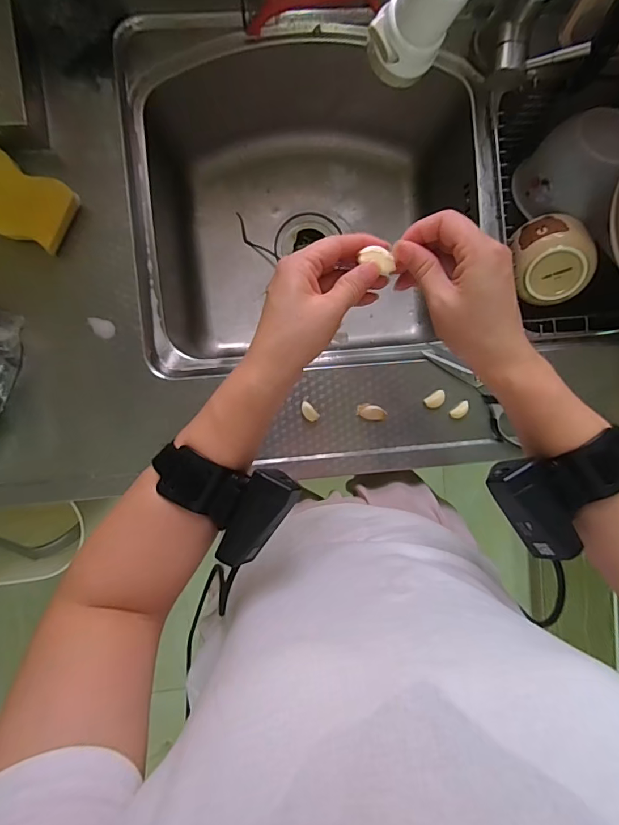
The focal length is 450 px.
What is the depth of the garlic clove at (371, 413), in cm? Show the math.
Edges: (356, 410), (386, 415)
True size ≈ 3.5 cm
Size in pixels = √((386 - 356)² + (415 - 410)²) = 30 px
Depth = focal length × true size / size in pixels = 450 × 3.5 / 30 = 52.5 cm
